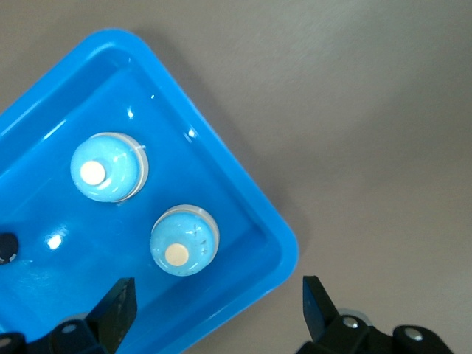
fingertips to the blue tray located at (110, 86) (cm) = left: 10.5, up: 13.2, forward: 11.4
